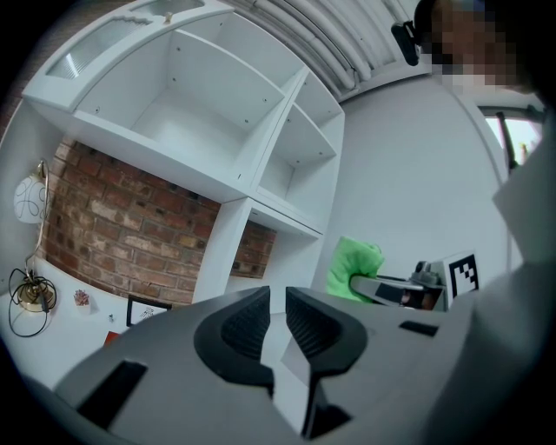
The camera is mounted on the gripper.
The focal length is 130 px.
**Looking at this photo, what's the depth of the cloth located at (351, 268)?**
about 0.169 m

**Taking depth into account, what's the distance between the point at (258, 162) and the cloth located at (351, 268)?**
about 0.265 m

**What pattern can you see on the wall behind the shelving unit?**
Reddish-brown brickwork

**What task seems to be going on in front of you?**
Another gripper handling a green cloth

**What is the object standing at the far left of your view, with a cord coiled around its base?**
A small lamp

